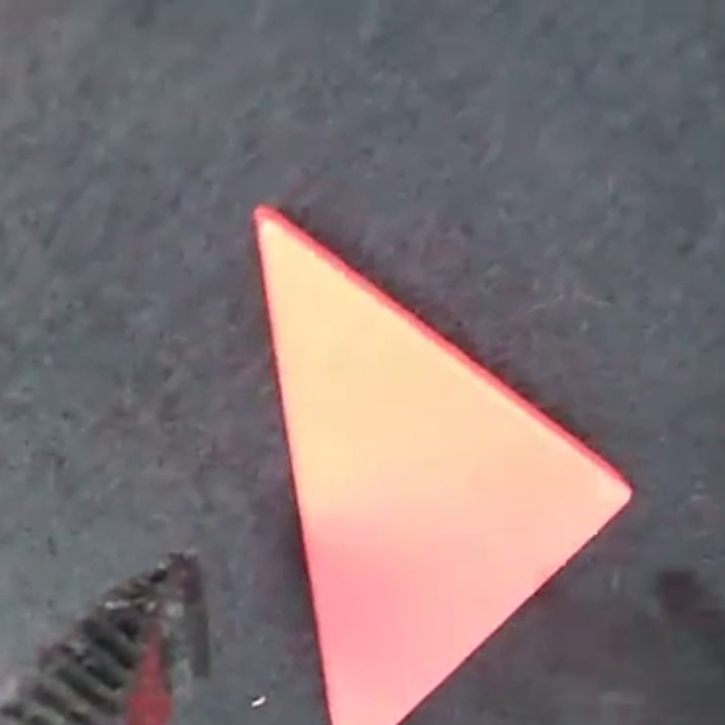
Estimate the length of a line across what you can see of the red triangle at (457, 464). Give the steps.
Real size ~ 4.3 cm
Edge pixels: (297, 489), (581, 446)
Size in pixels = sqrt((581 - 297)**2 + (489 - 446)**2) = 287 px
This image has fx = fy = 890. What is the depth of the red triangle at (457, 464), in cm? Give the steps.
Depth = focal length * real size / size in pixels = 890 * 4.3 / 287 = 13.3 cm
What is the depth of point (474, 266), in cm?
12.4
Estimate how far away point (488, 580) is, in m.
0.144
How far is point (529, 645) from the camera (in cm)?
15.7
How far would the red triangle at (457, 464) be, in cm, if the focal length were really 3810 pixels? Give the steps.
Depth = focal length * real size / size in pixels = 3810 * 4.3 / 287 = 57.1 cm
